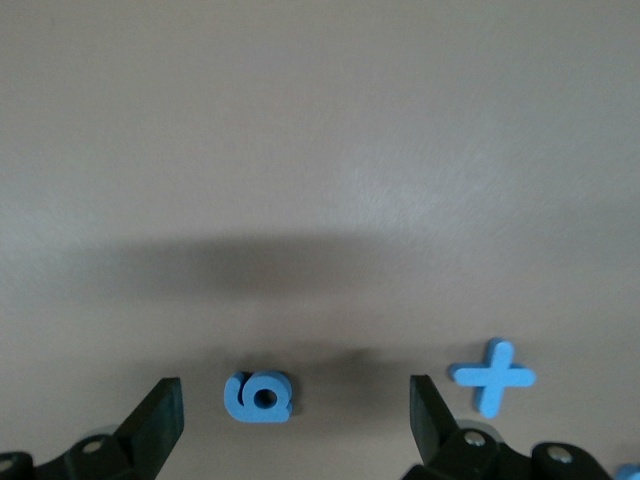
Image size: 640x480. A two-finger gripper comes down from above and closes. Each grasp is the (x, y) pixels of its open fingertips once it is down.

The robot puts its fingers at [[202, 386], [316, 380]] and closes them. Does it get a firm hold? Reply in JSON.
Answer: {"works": true}

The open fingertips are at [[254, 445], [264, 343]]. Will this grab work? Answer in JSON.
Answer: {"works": true}

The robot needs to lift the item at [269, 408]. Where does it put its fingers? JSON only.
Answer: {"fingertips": [[256, 350], [263, 440]]}

